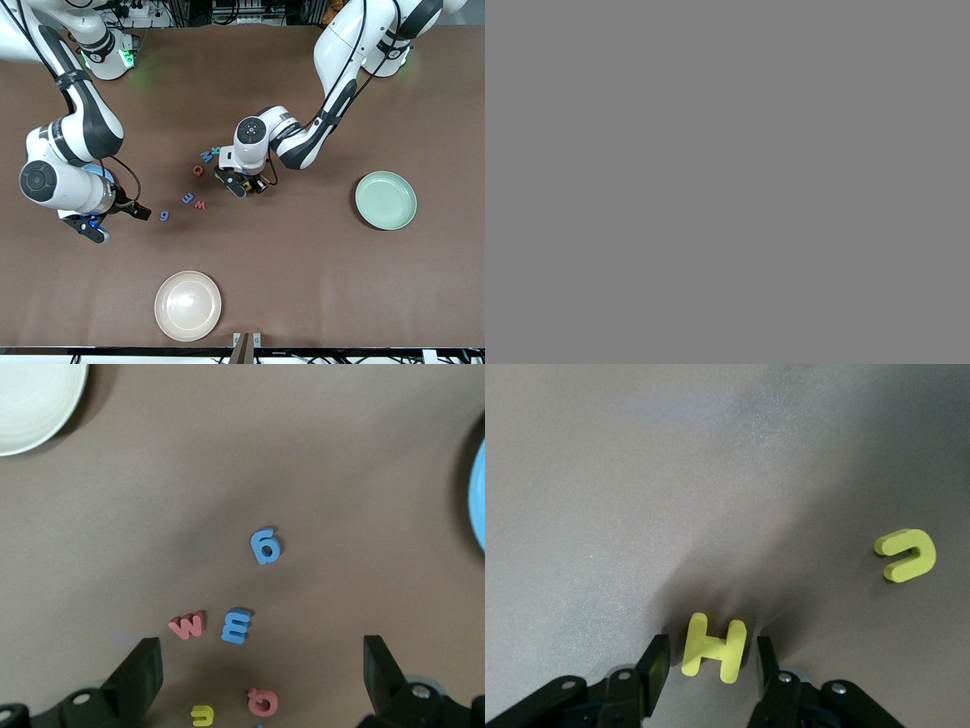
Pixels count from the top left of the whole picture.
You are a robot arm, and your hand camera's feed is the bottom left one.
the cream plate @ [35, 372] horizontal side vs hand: left
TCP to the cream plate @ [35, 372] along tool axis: 14.1 centimeters
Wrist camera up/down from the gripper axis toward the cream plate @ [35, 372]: up
